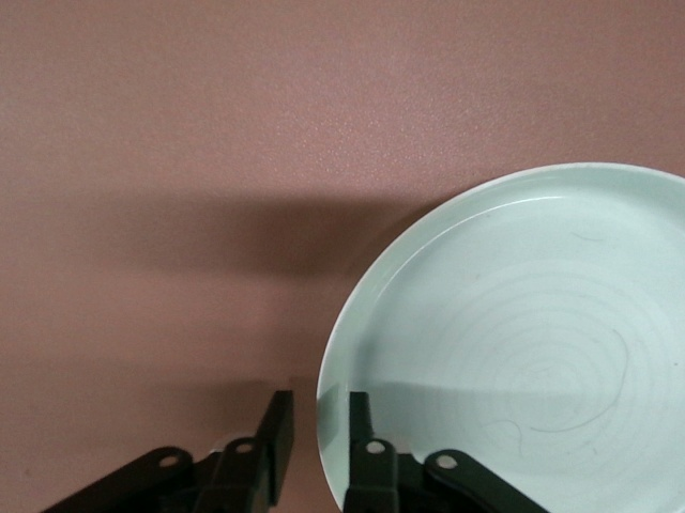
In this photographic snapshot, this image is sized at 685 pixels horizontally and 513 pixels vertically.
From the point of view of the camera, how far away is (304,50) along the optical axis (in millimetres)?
148

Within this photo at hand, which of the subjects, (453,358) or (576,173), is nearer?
(576,173)

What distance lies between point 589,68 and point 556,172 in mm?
41

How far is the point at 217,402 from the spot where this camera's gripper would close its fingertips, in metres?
0.045

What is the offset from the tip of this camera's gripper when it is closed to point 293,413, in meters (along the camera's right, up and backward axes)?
(-0.012, -0.002, -0.010)

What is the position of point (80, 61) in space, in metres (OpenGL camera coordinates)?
(-0.097, 0.073, -0.150)

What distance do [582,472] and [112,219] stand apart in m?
0.221

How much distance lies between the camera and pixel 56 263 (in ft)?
0.539

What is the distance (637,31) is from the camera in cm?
14.5

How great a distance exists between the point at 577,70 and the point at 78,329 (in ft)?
0.712

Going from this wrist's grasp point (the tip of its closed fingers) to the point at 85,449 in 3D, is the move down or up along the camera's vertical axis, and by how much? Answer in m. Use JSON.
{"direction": "down", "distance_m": 0.020}

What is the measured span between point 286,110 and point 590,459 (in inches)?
7.47

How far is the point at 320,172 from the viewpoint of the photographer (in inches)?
6.15

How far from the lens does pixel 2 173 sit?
0.518ft

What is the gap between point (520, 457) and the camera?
0.575ft

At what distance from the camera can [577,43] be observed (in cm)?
14.6

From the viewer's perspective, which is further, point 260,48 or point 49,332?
point 49,332

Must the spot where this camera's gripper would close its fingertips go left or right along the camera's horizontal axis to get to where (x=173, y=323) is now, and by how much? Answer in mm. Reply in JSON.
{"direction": "left", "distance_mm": 60}

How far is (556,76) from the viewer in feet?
0.486

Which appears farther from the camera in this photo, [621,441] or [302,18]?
[621,441]

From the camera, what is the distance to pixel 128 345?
170 millimetres

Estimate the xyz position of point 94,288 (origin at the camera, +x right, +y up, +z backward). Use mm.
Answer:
(-101, -11, -166)

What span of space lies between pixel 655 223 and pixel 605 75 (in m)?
0.058

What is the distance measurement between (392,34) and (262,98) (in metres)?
0.052

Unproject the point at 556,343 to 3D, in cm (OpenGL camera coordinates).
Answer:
(8.4, -3.3, -16.6)
